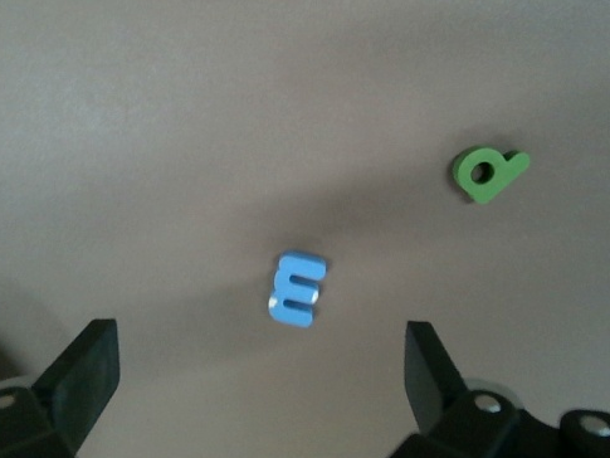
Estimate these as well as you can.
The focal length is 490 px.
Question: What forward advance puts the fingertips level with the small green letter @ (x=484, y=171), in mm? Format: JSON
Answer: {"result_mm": 79}

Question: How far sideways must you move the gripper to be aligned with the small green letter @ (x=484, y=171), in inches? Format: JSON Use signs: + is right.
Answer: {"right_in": 4.1}

